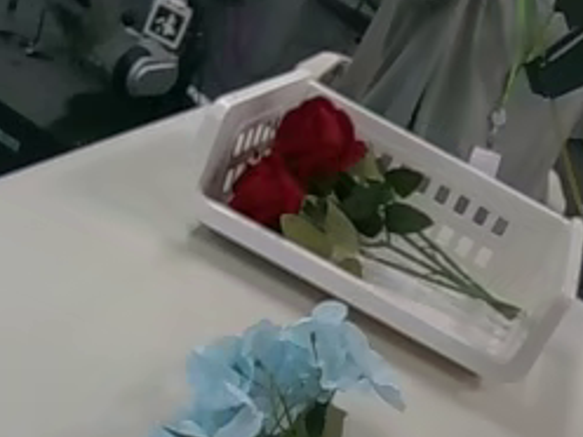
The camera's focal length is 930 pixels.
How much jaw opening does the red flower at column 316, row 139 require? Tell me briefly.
Best guess: 7.7cm.
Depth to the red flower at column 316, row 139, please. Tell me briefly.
It's 89.1cm away.
